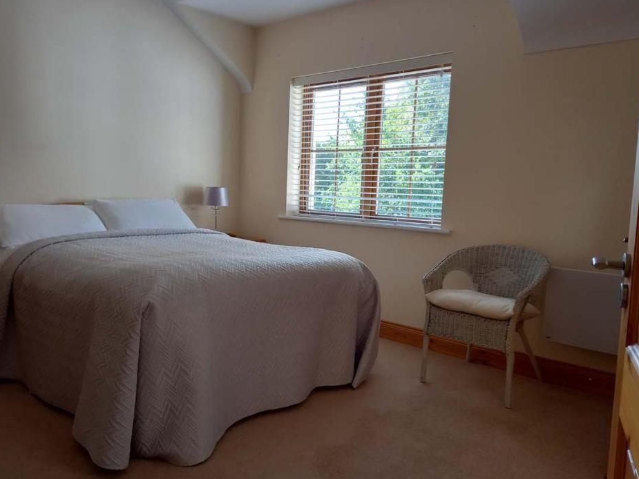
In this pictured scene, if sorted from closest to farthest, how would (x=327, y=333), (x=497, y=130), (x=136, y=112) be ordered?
(x=327, y=333) < (x=497, y=130) < (x=136, y=112)

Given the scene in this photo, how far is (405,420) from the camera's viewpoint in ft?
7.30

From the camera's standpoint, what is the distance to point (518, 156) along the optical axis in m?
2.90

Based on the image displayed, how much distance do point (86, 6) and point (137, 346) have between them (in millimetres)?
2798

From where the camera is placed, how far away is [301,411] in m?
2.25

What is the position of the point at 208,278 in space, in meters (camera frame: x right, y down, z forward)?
(-0.46, 0.16, 1.92)

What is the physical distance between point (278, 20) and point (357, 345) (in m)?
2.94

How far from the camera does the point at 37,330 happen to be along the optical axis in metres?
2.15

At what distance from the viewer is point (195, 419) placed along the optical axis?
1743 mm

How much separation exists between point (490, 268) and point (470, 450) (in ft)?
4.01

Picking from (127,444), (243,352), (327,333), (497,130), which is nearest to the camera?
(127,444)

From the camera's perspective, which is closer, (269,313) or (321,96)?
(269,313)

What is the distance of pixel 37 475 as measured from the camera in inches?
65.3

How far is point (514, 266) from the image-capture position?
282cm

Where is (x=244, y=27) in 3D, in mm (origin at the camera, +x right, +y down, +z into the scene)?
(-682, -1914, 4233)

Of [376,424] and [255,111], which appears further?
[255,111]

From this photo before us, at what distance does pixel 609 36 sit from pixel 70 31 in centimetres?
336

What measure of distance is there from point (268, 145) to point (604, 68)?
266 cm

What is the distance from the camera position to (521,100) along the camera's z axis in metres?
2.87

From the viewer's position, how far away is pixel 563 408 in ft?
8.01

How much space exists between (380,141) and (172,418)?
2.56m

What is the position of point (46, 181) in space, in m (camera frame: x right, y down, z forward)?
(-1.87, -0.39, 3.19)
